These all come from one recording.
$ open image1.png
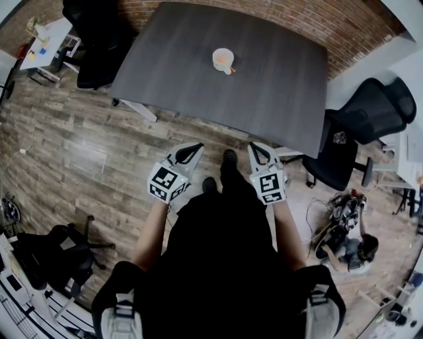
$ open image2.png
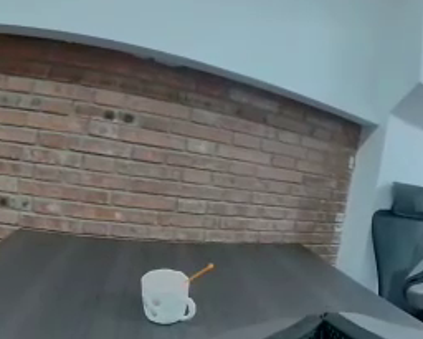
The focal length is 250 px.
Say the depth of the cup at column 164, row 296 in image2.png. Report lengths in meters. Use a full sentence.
In camera coordinates, the cup at column 164, row 296 in image2.png has a depth of 0.499 metres.
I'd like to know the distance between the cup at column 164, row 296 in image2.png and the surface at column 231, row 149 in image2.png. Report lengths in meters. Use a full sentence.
The cup at column 164, row 296 in image2.png and the surface at column 231, row 149 in image2.png are 0.643 metres apart.
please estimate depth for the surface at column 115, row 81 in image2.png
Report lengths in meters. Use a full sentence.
In camera coordinates, the surface at column 115, row 81 in image2.png has a depth of 0.934 metres.
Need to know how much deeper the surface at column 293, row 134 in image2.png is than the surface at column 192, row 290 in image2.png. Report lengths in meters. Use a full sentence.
The depth offset of the surface at column 293, row 134 in image2.png relative to the surface at column 192, row 290 in image2.png is 0.395 metres.
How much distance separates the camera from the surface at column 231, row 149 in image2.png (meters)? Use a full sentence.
The image puts the surface at column 231, row 149 in image2.png at a depth of 1.020 metres.
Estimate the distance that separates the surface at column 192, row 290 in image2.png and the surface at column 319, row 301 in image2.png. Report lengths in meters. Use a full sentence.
Taking depth into account, the surface at column 192, row 290 in image2.png and the surface at column 319, row 301 in image2.png are 0.348 metres apart.
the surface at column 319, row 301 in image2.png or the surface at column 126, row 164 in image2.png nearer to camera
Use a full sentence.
Of the surface at column 126, row 164 in image2.png and the surface at column 319, row 301 in image2.png, the one nearer the lens is the surface at column 319, row 301 in image2.png.
